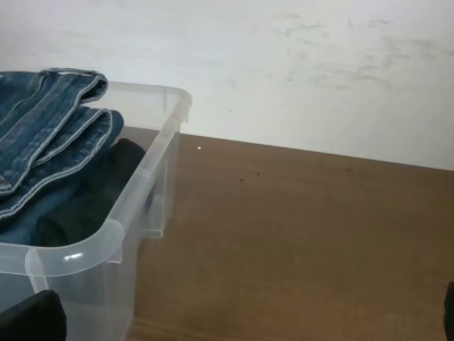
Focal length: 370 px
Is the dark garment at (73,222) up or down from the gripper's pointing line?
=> Go down.
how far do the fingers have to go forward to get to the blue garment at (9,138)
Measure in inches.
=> 7.8 inches forward.
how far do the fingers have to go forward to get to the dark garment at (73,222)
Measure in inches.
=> 5.6 inches forward.
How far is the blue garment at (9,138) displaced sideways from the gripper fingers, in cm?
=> Around 18.0 centimeters to the left.
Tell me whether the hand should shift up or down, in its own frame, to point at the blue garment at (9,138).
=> It's down in the gripper's frame.
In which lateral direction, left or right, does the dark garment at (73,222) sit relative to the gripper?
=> Should be left.
